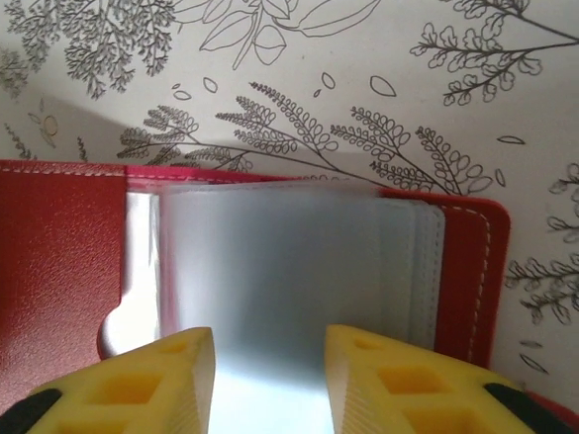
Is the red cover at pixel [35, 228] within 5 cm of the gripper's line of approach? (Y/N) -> N
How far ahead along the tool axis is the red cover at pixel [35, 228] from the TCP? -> Close to 0.027 m.
